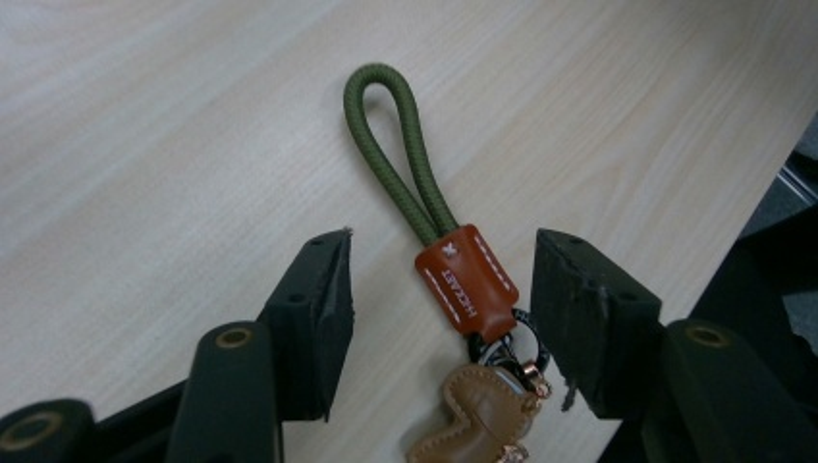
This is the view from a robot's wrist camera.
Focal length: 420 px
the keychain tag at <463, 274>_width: 2.3 cm
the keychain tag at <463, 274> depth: 14.0 cm
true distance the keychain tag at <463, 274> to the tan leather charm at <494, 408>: 4.4 cm
